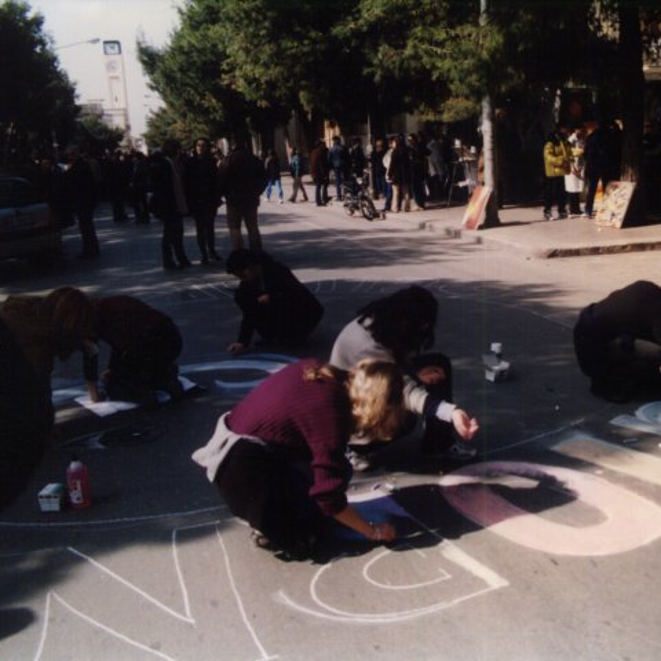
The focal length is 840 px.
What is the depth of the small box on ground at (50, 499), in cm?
444.1
